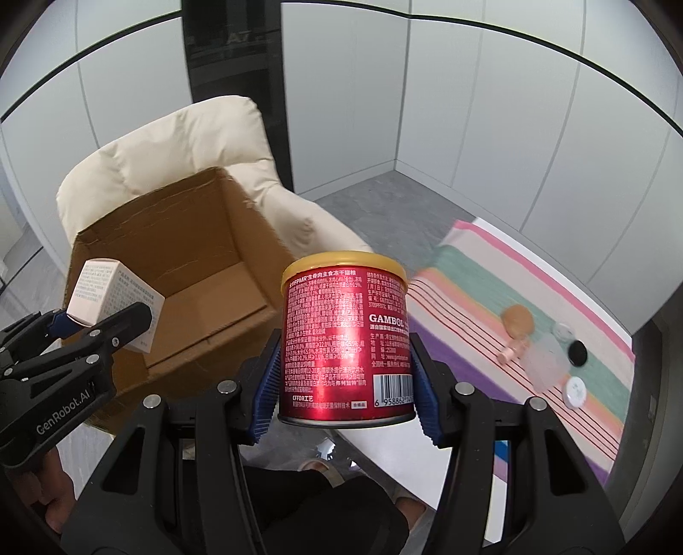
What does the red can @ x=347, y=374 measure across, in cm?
4.7 centimetres

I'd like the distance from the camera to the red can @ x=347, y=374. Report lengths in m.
I'd estimate 0.078 metres.

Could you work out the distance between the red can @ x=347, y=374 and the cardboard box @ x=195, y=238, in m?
It comes to 0.442 metres.

